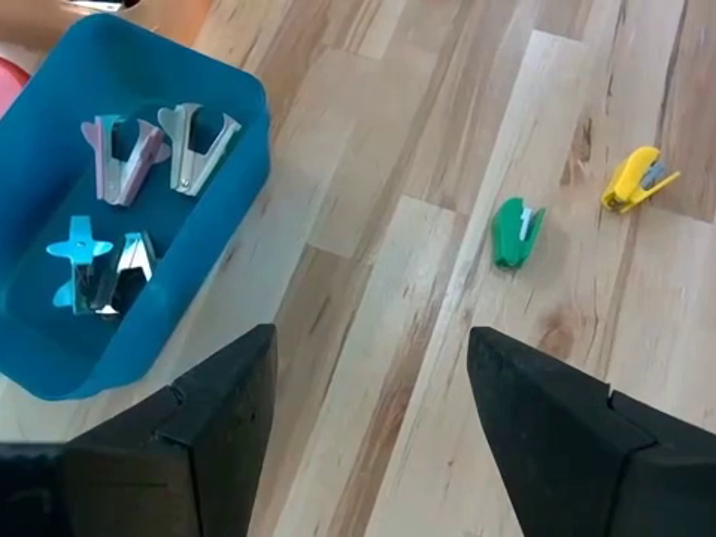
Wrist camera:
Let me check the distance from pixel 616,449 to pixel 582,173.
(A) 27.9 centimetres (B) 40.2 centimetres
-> A
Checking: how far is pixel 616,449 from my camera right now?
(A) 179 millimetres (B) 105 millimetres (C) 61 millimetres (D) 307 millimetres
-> C
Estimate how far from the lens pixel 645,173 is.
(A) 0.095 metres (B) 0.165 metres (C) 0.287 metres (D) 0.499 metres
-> C
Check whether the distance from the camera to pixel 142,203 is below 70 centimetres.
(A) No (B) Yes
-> B
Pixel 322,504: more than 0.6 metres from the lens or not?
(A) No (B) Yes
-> A
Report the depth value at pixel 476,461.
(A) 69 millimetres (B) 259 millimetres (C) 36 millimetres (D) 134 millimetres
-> B
